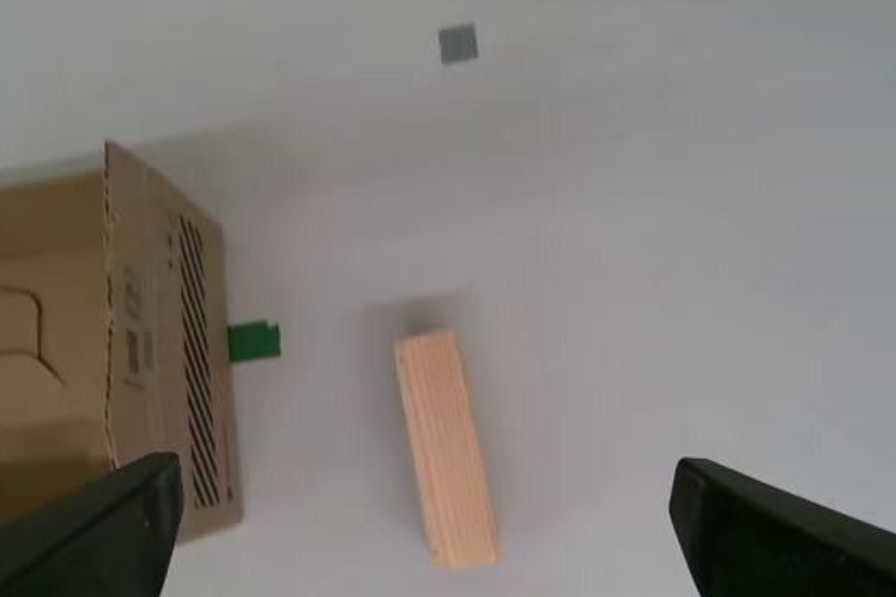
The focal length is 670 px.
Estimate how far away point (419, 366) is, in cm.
36.4
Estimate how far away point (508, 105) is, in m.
0.438
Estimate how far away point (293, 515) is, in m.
0.428
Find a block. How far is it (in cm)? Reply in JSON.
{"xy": [455, 505], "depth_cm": 35.1}
